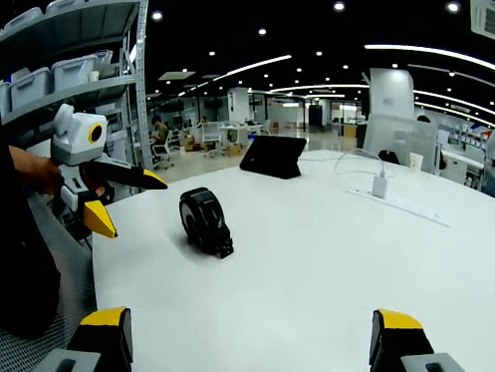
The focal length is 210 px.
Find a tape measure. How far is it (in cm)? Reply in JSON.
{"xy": [206, 217], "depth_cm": 28.7}
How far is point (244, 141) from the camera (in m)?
4.588
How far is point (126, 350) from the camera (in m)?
0.069
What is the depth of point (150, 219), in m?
0.420
